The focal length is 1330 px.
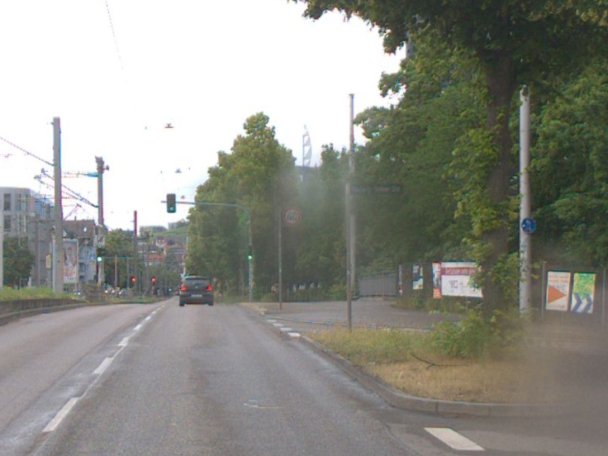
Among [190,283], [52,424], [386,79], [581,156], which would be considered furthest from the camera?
[190,283]

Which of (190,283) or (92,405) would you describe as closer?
(92,405)

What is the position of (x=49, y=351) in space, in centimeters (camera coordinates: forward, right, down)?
(2187, -421, 195)

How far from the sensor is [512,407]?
43.3 ft

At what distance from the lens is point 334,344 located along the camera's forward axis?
21.7 meters

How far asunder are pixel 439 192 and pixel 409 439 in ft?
94.2

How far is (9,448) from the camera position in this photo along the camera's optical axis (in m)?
10.4

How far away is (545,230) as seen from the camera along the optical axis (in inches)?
1593

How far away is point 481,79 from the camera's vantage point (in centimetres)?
1707

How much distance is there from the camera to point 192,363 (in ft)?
62.3

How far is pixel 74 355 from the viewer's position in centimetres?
2069

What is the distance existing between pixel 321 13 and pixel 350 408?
20.6 ft

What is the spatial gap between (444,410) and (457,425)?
1.08 meters

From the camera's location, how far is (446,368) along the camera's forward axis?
15748 millimetres

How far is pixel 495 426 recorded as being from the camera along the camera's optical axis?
12217mm

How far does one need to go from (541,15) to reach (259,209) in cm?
6441

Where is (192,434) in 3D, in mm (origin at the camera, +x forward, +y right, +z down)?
(11194, -943, 1664)

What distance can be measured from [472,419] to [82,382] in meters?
5.44

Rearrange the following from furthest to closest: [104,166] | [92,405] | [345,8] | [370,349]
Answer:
[104,166], [370,349], [345,8], [92,405]

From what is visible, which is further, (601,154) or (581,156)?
(581,156)

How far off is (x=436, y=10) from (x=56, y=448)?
877 cm

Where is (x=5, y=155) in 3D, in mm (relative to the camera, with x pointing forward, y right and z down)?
(54746, -12386, -2868)

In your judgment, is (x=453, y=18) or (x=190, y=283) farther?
(x=190, y=283)
